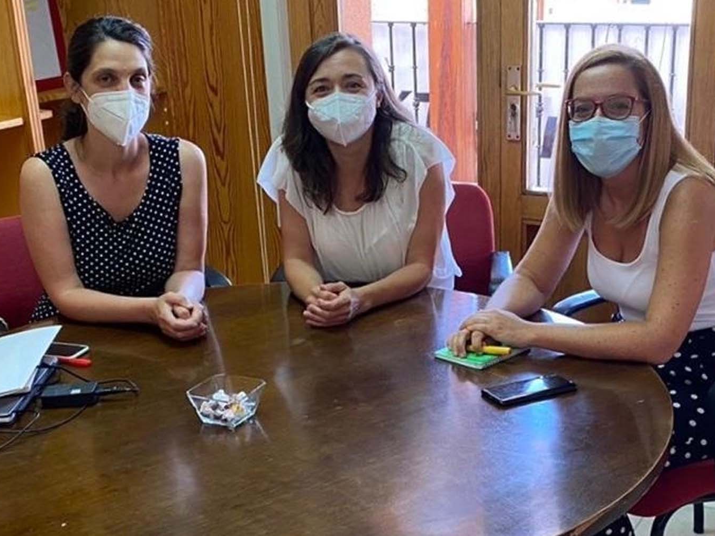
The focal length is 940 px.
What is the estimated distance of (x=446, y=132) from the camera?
10.2 feet

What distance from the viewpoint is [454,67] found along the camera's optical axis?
2981 millimetres

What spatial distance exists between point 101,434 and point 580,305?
3.80ft

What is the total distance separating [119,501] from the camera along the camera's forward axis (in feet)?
4.29

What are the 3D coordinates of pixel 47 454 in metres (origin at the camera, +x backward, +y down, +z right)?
(-1.46, 0.29, -0.49)

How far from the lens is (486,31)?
2.83m

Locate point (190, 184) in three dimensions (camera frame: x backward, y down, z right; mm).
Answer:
(-2282, -205, -408)

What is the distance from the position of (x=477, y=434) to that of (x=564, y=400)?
0.19 metres

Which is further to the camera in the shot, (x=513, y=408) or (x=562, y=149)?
(x=562, y=149)

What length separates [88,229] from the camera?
2.18 m

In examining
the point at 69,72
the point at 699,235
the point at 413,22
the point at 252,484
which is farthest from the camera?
the point at 413,22

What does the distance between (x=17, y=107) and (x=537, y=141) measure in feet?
5.21

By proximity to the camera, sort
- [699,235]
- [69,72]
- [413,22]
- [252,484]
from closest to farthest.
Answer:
1. [252,484]
2. [699,235]
3. [69,72]
4. [413,22]

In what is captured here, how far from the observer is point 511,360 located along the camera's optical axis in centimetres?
171

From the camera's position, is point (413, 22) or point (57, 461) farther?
point (413, 22)

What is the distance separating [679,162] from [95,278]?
132 cm

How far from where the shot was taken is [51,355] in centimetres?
182

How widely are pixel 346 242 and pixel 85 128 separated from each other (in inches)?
27.3

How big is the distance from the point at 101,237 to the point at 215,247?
1.51 metres

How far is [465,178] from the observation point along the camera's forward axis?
311cm

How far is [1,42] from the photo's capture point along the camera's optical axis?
9.01 ft

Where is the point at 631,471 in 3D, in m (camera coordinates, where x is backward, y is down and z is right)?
(-1.32, 0.29, 0.38)

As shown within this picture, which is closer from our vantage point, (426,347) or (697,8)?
(426,347)
